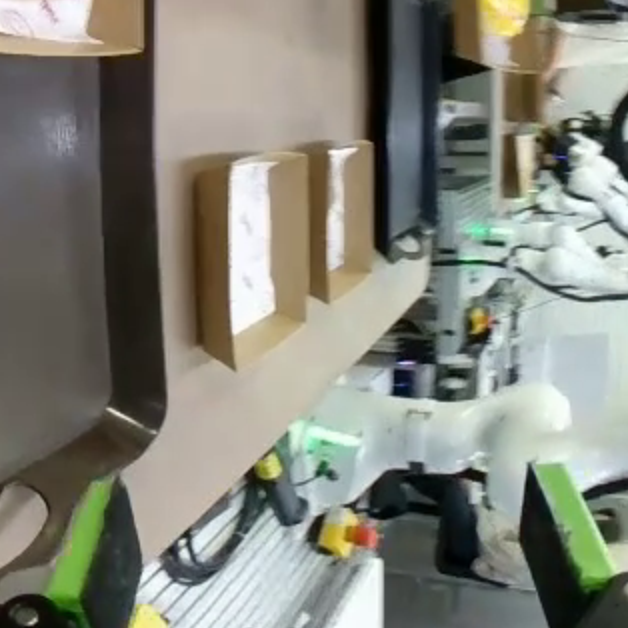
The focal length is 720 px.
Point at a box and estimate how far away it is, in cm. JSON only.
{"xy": [229, 341], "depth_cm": 49.2}
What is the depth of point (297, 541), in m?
1.101
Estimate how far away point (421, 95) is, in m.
1.005
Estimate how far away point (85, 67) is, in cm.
36.0
